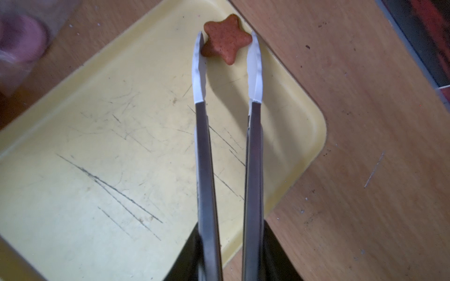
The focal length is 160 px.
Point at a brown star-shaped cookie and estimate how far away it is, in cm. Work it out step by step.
Location: (226, 41)
Endpoints: (207, 57), (239, 19)
Size in the image = √((239 − 207)² + (57 − 19)²) = 50 px
Actual size ≈ 5.0 cm
Distance = focal length × actual size / size in the image = 160 × 5.0 / 50 = 16.0 cm
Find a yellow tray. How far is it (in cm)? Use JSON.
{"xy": [97, 146], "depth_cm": 15.2}
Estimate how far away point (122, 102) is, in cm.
15.8
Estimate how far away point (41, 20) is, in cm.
15.3
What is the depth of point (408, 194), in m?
0.202
